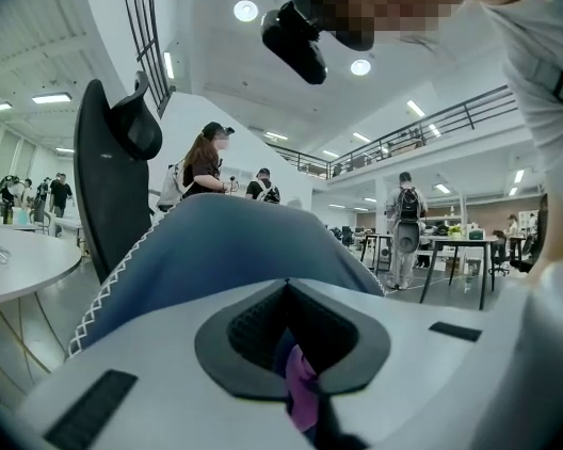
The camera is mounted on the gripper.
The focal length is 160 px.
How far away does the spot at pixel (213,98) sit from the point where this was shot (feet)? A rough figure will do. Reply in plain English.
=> The camera sees the spot at pixel (213,98) at a depth of 16 ft.
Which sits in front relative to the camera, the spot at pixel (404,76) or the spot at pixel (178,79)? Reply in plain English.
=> Of the two, the spot at pixel (404,76) and the spot at pixel (178,79), the one nearest the camera is the spot at pixel (404,76).
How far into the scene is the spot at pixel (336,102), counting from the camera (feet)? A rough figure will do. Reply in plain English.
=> The spot at pixel (336,102) appears at a camera distance of 14 ft.
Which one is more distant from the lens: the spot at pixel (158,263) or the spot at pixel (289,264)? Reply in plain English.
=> Looking at the spot at pixel (158,263) and the spot at pixel (289,264), the one further back is the spot at pixel (289,264).
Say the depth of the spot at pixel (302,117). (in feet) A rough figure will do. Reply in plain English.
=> The spot at pixel (302,117) has a depth from the camera of 18 ft.
